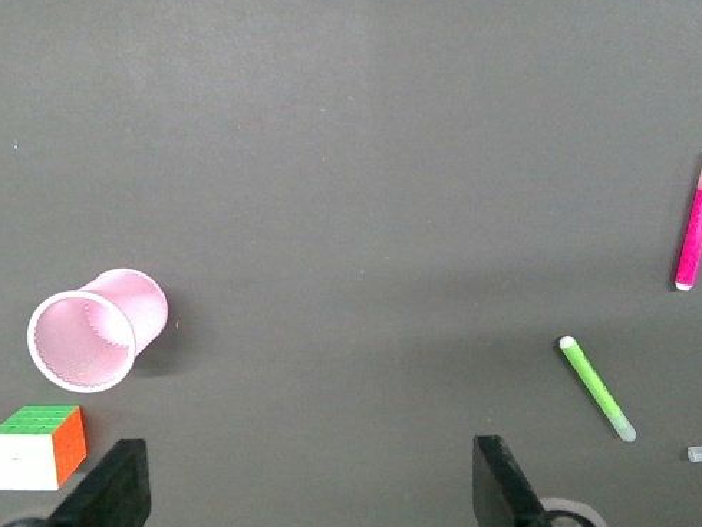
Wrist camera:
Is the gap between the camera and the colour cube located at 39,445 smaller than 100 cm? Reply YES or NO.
YES
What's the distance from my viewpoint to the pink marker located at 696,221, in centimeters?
52.0 cm
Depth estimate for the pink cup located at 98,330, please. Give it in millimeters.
550 mm
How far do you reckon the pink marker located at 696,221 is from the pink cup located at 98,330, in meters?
0.586 m
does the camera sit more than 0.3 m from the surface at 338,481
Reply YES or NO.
YES
